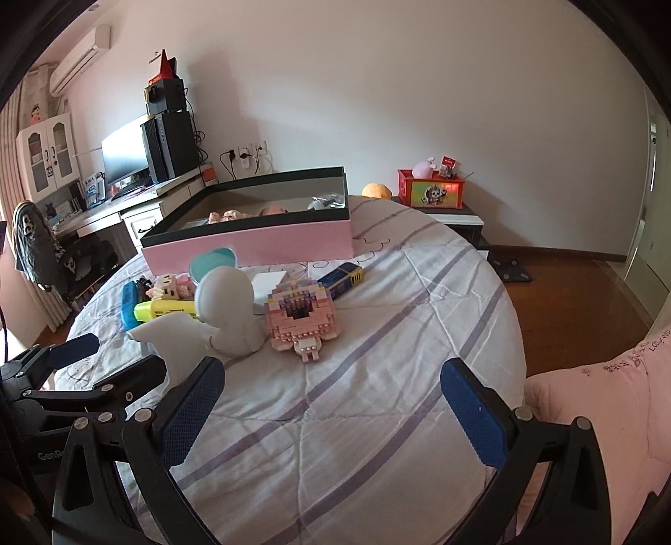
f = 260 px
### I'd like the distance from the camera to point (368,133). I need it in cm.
117.2 cm

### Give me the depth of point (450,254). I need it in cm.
26.0 cm

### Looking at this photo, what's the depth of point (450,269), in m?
0.238 m

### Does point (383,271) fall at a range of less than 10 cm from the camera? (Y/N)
N

